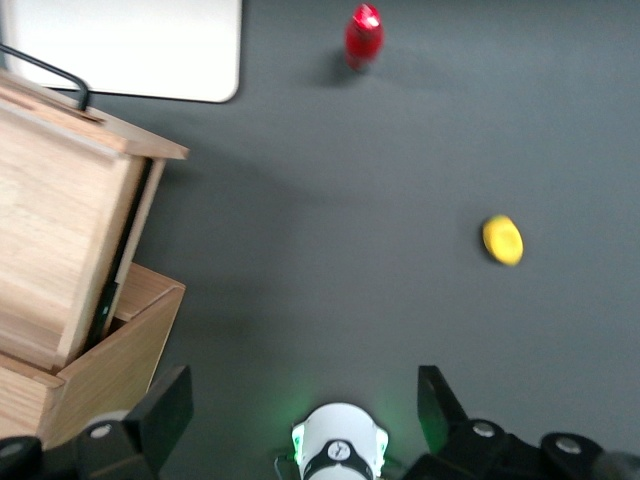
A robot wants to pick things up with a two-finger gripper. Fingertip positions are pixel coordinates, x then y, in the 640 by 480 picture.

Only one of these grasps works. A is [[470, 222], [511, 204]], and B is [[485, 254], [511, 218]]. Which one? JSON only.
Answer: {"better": "B", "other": "slips"}

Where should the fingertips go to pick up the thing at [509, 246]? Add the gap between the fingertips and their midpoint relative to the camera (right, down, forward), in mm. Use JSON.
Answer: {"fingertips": [[474, 245], [525, 237]], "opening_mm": 86, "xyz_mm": [298, 1, 656]}

